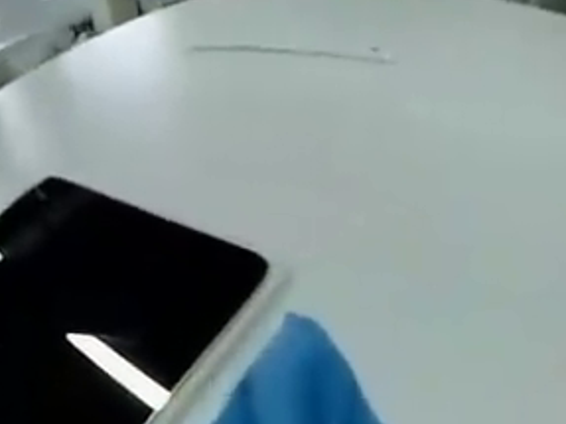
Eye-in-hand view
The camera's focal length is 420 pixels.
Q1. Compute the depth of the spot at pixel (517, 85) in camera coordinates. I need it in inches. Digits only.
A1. 13.6

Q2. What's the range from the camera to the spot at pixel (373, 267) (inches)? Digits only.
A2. 7.2

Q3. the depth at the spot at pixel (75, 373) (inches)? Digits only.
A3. 5.8

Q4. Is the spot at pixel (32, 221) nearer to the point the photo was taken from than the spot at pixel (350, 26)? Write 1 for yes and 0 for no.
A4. 1

